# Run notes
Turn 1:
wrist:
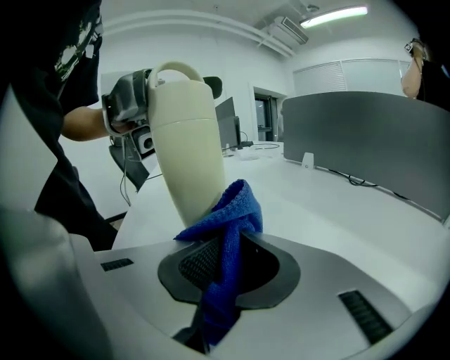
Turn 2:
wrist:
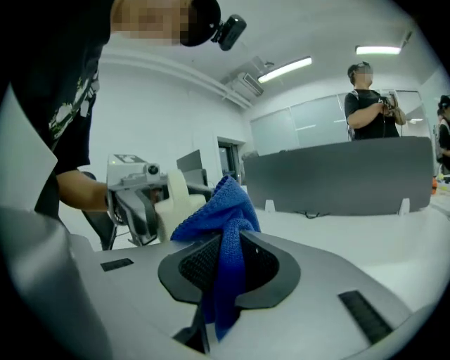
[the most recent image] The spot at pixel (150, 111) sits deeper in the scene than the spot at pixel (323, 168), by 974 mm.
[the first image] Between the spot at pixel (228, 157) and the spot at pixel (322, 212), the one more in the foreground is the spot at pixel (322, 212).
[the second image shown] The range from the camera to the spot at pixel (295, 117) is 2036 mm.
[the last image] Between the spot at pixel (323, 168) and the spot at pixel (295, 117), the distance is 2567 mm.
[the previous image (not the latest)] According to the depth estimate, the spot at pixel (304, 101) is 261 mm from the camera.
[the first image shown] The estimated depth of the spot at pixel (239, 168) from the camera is 434 mm.
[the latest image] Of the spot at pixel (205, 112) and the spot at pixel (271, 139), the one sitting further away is the spot at pixel (271, 139).
